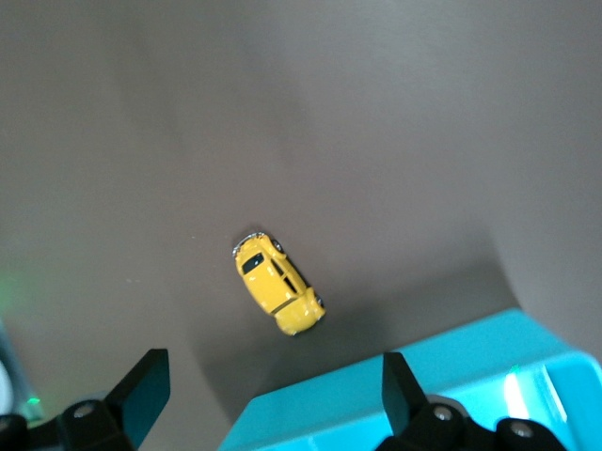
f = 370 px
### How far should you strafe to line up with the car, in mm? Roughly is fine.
Left: 11 mm

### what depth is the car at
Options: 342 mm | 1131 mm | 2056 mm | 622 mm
342 mm

